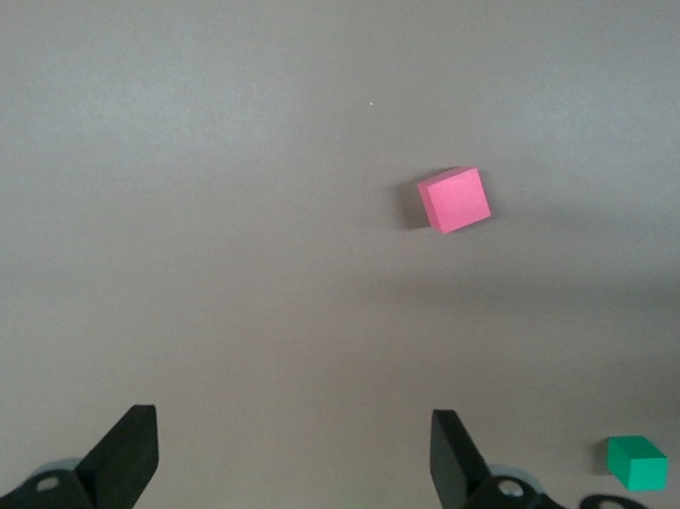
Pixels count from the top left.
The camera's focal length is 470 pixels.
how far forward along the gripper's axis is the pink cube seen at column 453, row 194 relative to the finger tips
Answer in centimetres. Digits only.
37.7

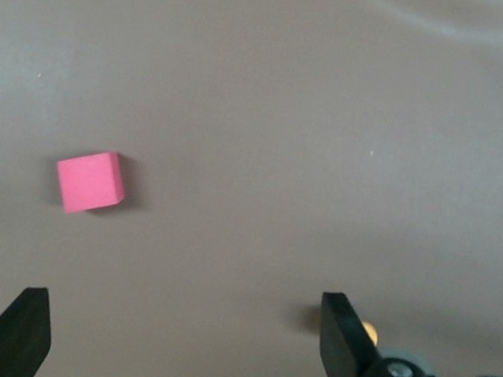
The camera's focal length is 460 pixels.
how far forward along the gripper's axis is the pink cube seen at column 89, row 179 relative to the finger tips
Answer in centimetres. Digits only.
35.4

